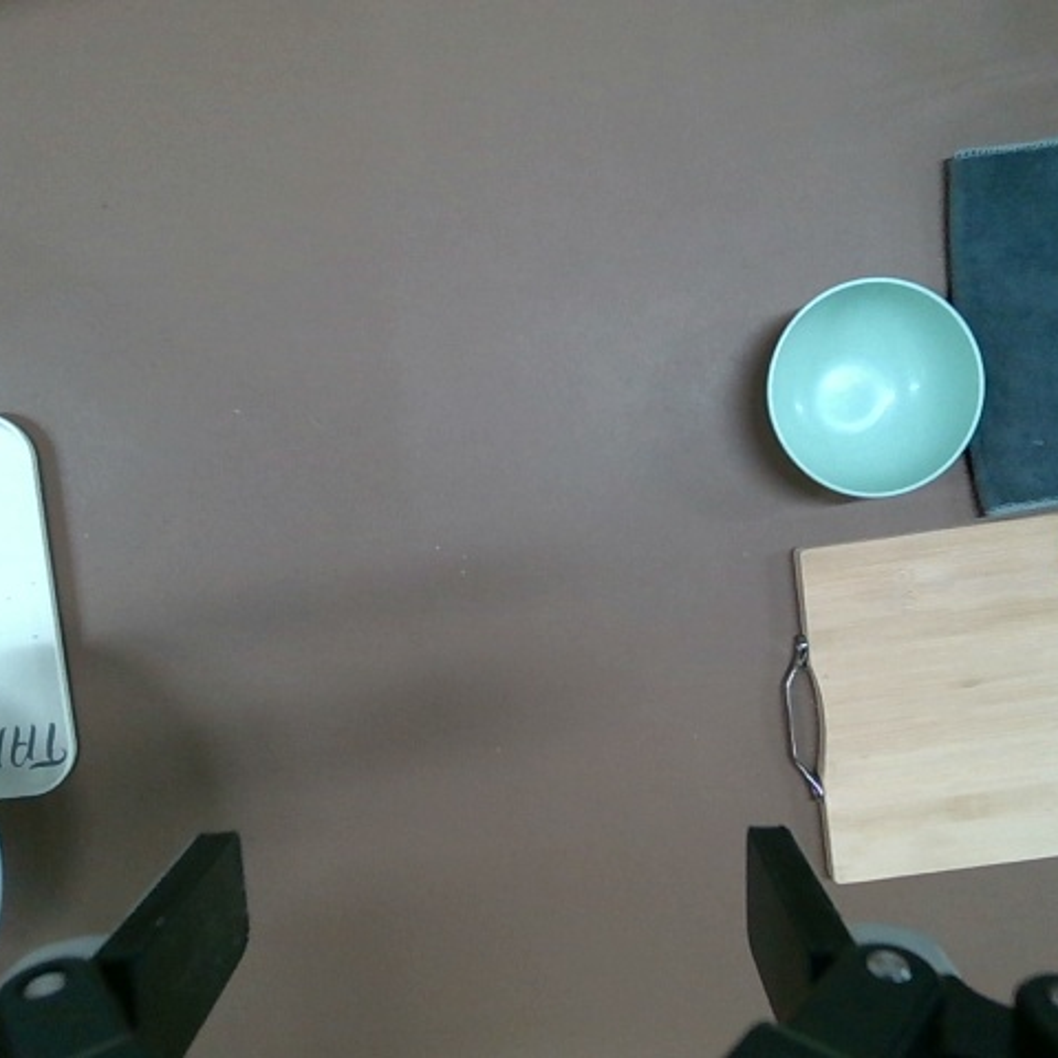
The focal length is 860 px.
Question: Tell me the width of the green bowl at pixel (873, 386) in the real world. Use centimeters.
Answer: 13.1 centimeters

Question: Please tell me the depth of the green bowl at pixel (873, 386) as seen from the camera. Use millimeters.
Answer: 564 millimeters

